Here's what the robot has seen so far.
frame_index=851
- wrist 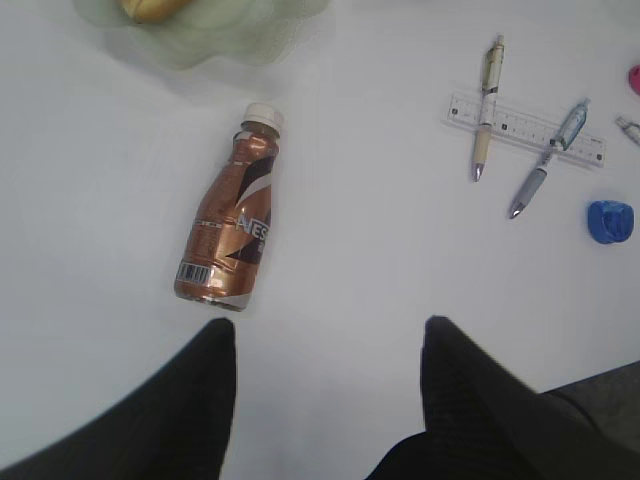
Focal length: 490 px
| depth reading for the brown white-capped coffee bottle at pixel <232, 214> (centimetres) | 36.3 |
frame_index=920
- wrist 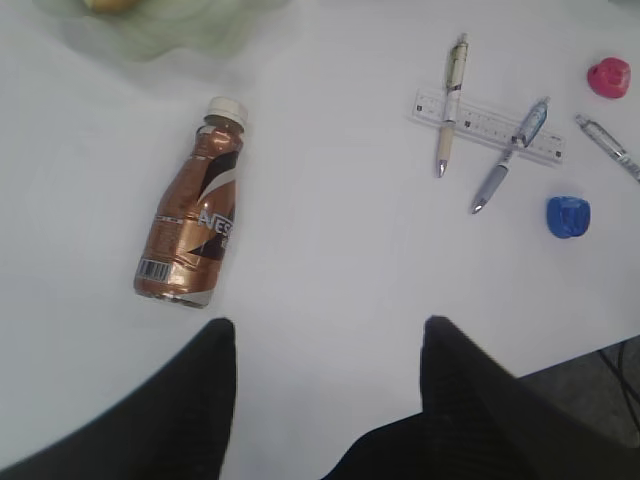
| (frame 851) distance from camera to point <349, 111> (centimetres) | 45.1 |
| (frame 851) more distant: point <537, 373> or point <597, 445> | point <537, 373> |
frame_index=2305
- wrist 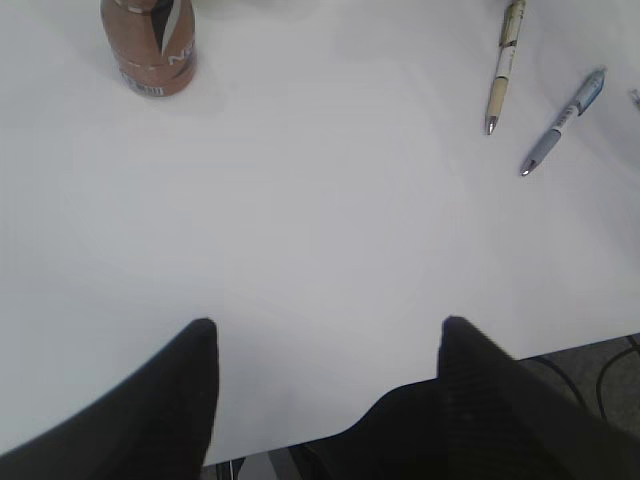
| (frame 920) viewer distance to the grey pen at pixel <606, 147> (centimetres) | 50.4 |
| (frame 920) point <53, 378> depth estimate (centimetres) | 37.1 |
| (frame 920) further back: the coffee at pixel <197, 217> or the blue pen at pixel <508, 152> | blue pen |
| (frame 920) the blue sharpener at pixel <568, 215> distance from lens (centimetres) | 46.9 |
